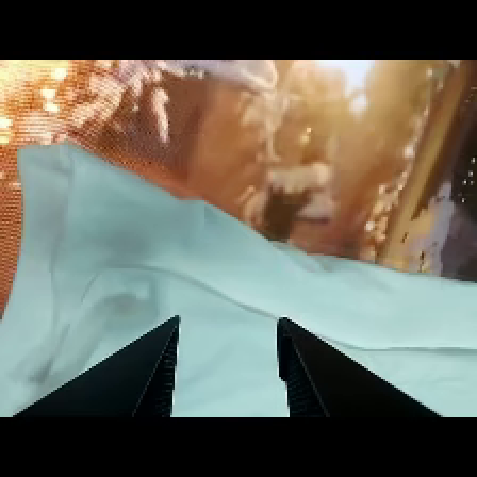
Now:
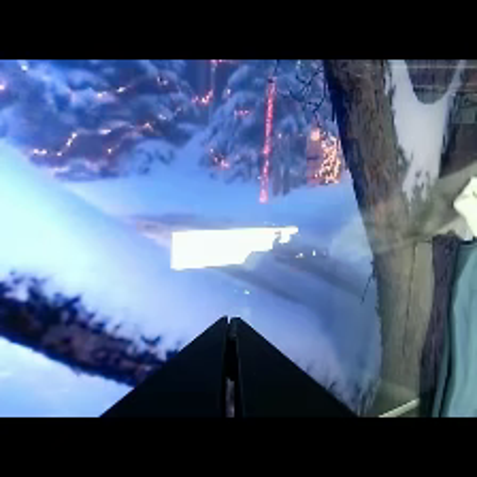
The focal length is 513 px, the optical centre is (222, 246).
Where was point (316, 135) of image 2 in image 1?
out of view
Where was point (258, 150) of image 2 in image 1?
out of view
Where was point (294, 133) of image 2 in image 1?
out of view
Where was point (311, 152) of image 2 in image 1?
out of view
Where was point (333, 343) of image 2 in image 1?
out of view
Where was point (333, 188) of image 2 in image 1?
out of view
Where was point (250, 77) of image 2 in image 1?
out of view
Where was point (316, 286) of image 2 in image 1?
out of view
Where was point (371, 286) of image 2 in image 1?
out of view
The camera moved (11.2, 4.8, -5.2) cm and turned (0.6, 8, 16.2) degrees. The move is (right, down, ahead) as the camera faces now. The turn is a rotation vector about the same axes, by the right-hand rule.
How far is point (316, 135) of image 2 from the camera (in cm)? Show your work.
Match in image 1: out of view, so can't triangulate
Depth ≈ 52.9 cm
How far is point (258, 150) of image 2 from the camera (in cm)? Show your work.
Match in image 1: out of view, so can't triangulate
Depth ≈ 48.3 cm
